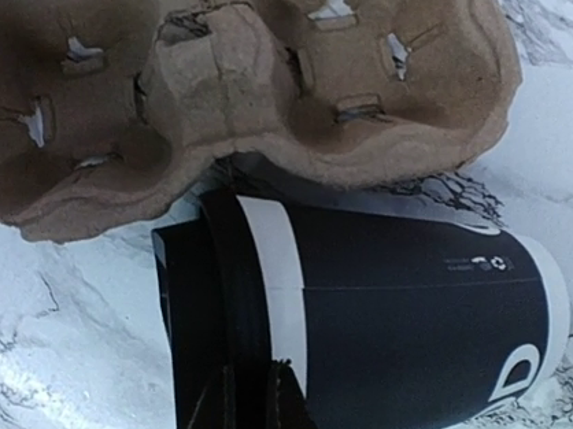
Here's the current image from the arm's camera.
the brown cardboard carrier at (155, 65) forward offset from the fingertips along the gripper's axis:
90 millimeters
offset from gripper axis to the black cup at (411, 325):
right: 41 millimeters / up: 2 millimeters
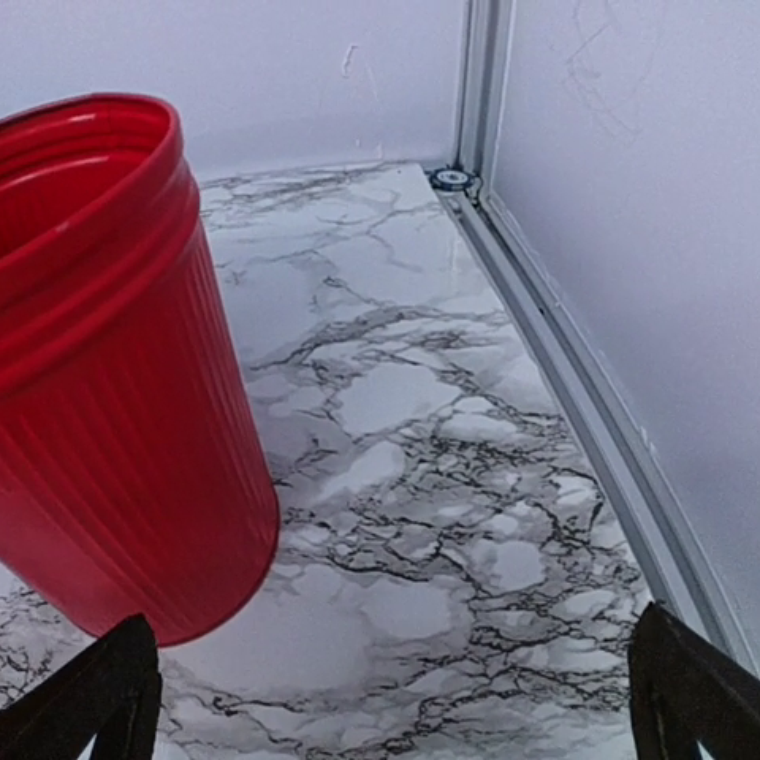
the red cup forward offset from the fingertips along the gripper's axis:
21 millimeters
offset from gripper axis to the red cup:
left: 62 millimeters / up: 40 millimeters
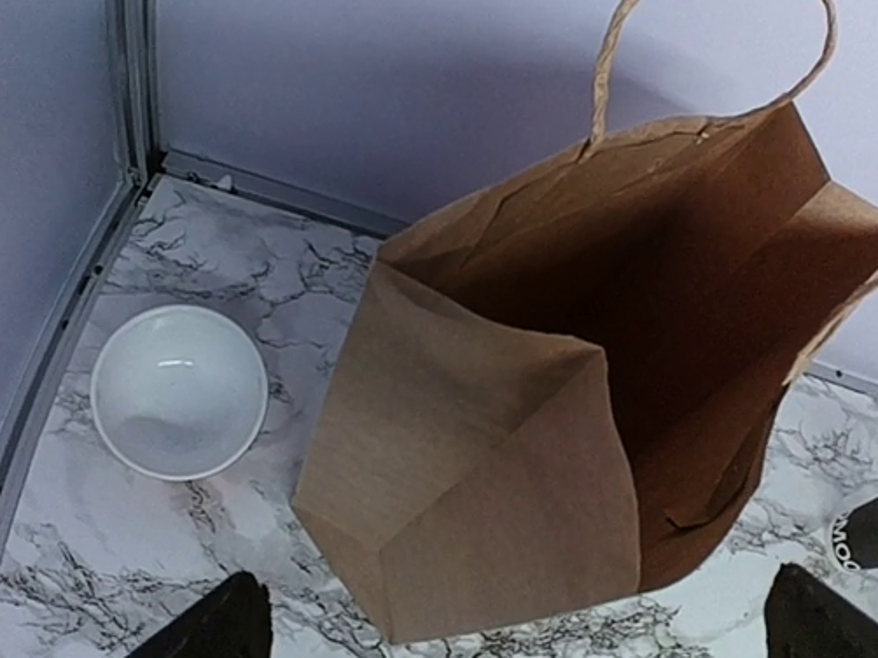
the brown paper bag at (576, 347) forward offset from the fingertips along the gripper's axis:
60 millimeters
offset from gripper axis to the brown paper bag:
right: 14 millimeters / up: 19 millimeters
